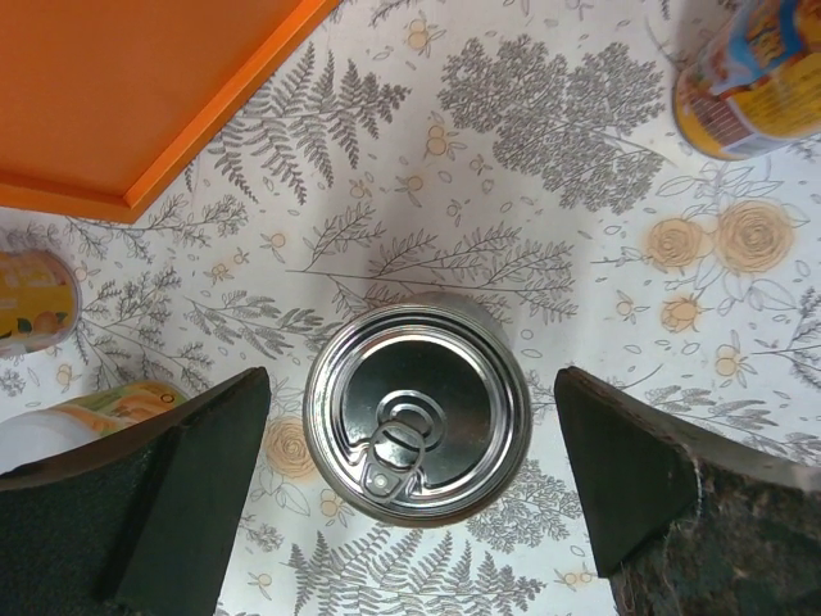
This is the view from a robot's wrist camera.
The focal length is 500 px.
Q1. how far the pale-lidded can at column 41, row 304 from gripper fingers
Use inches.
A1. 10

